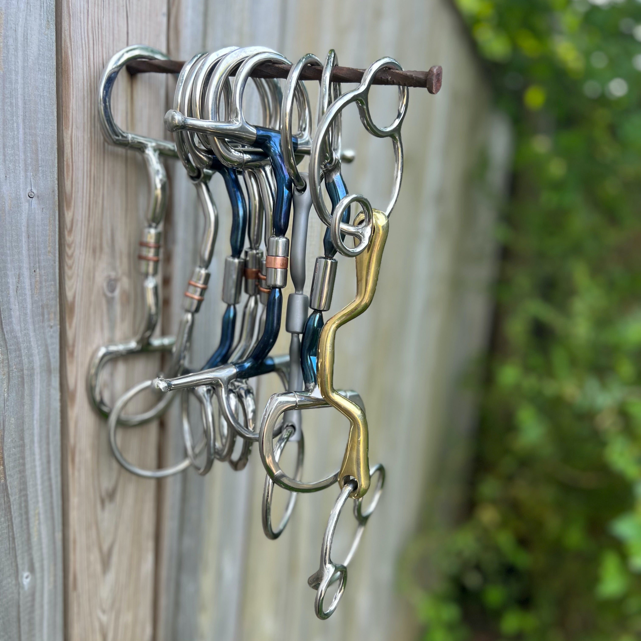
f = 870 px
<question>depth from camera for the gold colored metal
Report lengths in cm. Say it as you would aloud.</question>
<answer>Forty-one centimetres.</answer>
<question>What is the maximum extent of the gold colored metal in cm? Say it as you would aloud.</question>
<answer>Thirteen centimetres.</answer>
